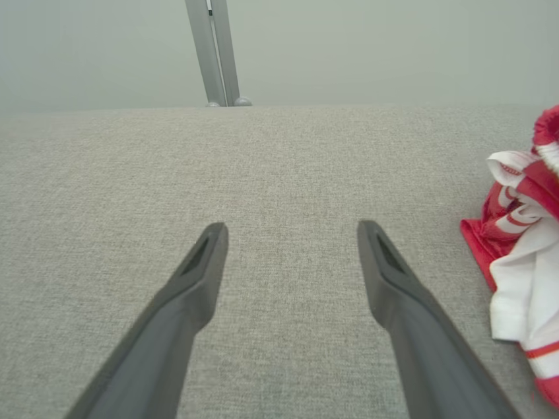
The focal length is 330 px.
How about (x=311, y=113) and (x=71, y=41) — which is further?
(x=71, y=41)

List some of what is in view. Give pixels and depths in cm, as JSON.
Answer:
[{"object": "white panel", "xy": [545, 280], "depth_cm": 16.0}]

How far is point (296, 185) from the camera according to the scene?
0.257 m

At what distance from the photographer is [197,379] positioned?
15.8cm

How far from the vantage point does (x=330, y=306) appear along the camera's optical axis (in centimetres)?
18.0

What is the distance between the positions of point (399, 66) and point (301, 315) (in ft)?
2.040

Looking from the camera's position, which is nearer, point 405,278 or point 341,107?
point 405,278

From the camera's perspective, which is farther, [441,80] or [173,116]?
[441,80]

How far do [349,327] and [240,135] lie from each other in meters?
0.220

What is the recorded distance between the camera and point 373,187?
0.252 m

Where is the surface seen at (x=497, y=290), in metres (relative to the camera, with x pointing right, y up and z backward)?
(0.112, -0.042, -0.166)

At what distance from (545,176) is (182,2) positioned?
0.640 meters

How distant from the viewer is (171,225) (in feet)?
0.754

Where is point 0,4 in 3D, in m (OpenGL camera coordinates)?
(-0.539, 0.396, -0.594)

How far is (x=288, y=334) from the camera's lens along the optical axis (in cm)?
17.0

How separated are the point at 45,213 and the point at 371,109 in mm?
335

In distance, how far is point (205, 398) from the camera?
152mm

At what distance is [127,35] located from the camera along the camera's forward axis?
628 mm
